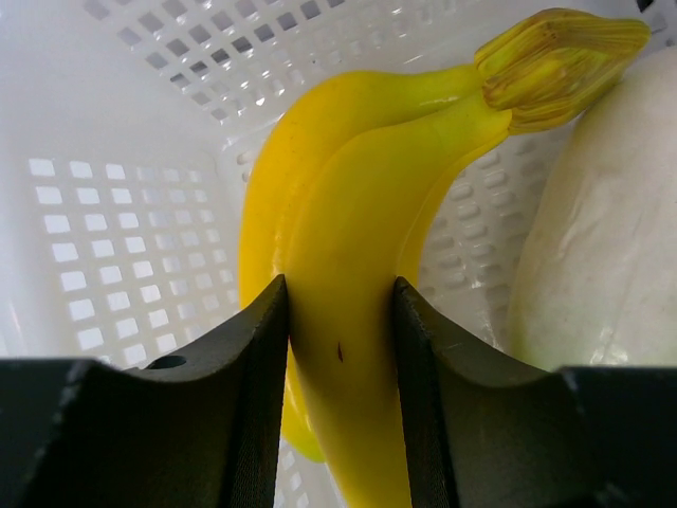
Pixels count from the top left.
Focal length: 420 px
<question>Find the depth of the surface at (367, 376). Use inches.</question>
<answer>4.9 in</answer>
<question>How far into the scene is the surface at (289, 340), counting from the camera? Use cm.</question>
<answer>13.5 cm</answer>
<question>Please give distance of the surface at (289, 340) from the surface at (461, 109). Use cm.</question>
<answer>9.7 cm</answer>
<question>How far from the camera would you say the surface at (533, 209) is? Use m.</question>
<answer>0.181 m</answer>
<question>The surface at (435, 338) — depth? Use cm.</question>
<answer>8.5 cm</answer>
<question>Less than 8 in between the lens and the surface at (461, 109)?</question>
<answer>yep</answer>
